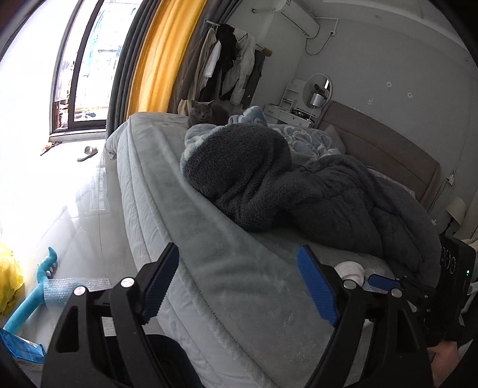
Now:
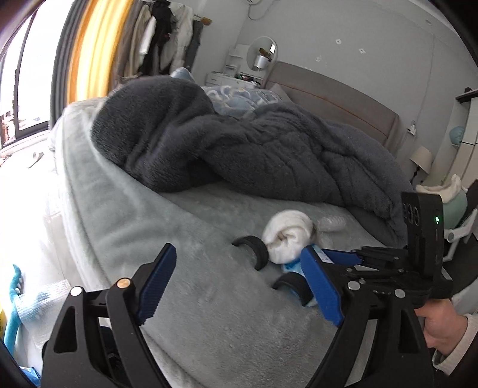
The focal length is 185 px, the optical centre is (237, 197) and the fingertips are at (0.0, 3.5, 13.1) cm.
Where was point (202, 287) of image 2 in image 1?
[286, 313]
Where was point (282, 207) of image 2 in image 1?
[338, 255]
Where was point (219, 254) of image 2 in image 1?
[298, 290]
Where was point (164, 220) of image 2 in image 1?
[256, 258]
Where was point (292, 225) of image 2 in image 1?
[353, 273]
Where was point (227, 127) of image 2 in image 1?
[310, 185]
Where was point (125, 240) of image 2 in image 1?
[225, 271]
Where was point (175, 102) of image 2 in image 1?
[271, 155]
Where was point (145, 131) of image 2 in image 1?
[244, 177]
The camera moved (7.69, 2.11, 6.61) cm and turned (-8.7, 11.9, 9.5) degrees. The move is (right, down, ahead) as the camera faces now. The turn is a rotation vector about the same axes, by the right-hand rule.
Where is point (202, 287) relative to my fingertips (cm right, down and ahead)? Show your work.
Same point in image 1: (286, 313)
Lens distortion: too large to triangulate
Depth by eye ≈ 16.8 cm
Right of the camera ≈ -3.5 cm
Down from the camera ≈ 9.1 cm
Offset = (right, down, depth) − fingertips = (-3.5, 9.1, 16.8) − (0.0, 3.5, 13.1) = (-3.5, 5.6, 3.7) cm
If I closed now, would that point be between the fingertips? no
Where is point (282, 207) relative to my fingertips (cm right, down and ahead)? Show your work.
Same point in image 1: (338, 255)
Lens distortion: too large to triangulate
Depth by eye ≈ 35.2 cm
Right of the camera ≈ 8.8 cm
Down from the camera ≈ 1.9 cm
Offset = (right, down, depth) − fingertips = (8.8, 1.9, 35.2) − (0.0, 3.5, 13.1) = (8.8, -1.6, 22.1) cm
If I closed now, would that point be between the fingertips? no
